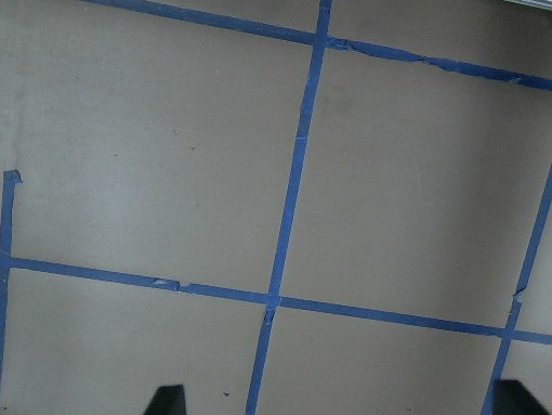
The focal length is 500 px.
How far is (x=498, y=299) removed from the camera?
482mm

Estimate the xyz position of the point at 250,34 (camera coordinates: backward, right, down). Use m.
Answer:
(-0.429, -0.021, -0.147)

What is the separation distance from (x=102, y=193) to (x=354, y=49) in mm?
256

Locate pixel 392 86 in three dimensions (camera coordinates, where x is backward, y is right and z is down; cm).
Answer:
(-43.9, 10.3, -10.7)

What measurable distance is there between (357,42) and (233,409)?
0.37m

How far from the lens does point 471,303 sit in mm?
482

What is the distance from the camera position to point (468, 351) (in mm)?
492

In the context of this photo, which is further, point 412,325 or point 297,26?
point 412,325

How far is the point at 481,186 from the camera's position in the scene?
1.505 feet

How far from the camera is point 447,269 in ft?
1.56

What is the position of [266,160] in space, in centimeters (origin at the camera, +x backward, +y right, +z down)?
(-45.1, -0.8, -4.2)

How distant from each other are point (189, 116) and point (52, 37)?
0.13 metres

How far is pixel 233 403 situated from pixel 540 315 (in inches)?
12.55

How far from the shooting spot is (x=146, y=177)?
0.45 metres

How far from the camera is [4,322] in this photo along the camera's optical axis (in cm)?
47.8

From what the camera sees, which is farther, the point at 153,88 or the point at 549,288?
the point at 549,288

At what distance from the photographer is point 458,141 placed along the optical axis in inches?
17.72

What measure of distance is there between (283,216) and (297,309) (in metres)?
0.09

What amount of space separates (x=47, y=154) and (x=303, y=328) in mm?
282

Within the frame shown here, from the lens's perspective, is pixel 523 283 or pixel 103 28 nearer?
pixel 103 28

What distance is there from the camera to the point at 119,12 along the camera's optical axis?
424mm
